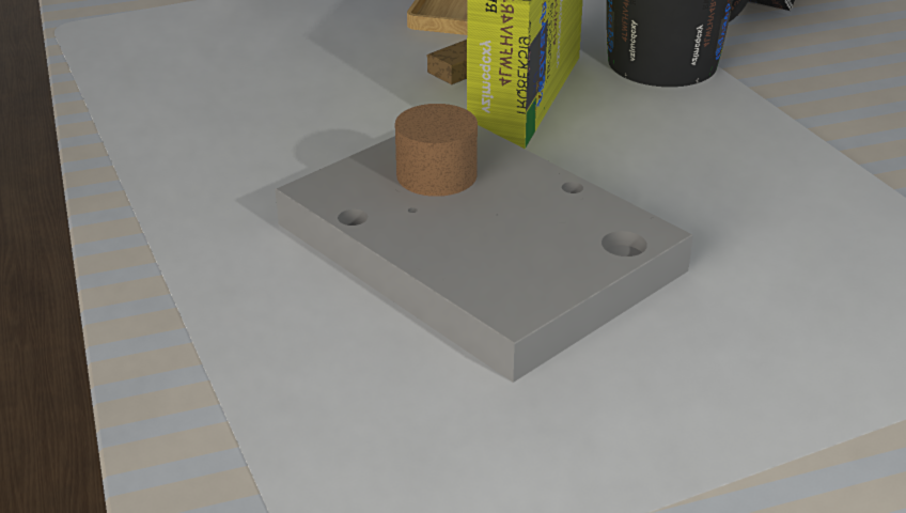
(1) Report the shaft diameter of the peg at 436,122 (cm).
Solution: 4.7
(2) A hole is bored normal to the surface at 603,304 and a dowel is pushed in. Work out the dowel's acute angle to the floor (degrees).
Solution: 0
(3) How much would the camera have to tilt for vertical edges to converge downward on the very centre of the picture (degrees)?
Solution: 55
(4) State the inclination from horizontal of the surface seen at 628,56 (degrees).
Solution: 84
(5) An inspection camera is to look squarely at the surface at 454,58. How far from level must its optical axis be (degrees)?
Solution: 88
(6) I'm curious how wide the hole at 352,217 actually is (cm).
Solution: 1.7
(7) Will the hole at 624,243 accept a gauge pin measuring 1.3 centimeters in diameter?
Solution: Yes
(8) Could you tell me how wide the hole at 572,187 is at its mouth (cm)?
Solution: 1.3
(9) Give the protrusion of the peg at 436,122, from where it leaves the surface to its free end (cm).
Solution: 3.5
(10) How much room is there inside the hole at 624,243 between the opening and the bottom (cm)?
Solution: 0.9
